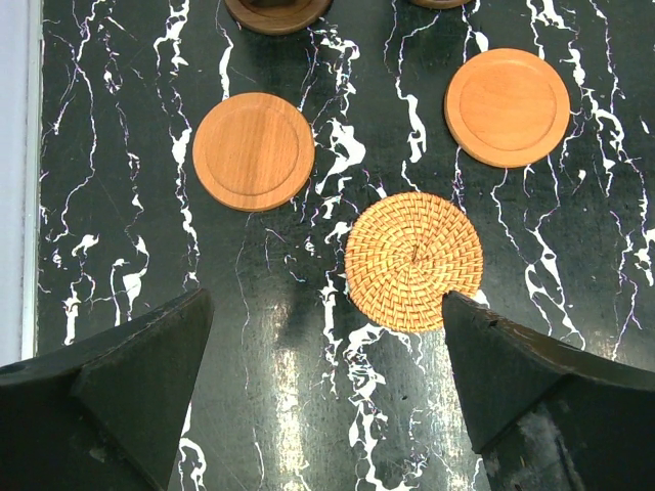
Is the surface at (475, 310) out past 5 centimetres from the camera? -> yes
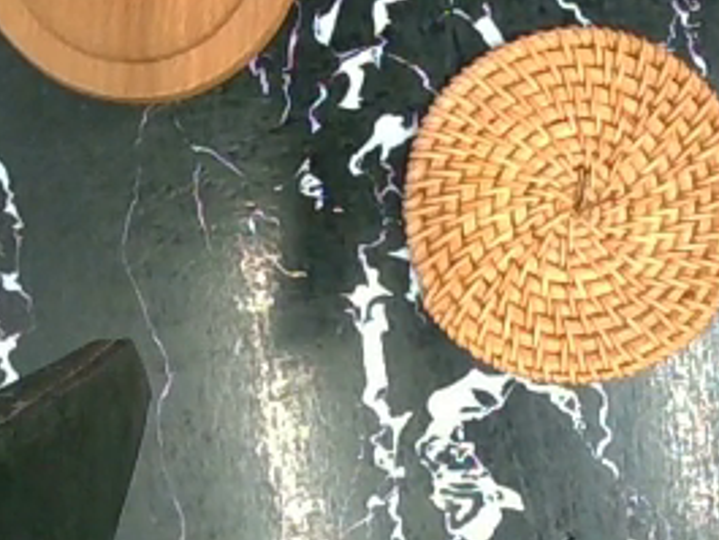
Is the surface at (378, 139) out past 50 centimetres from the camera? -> no
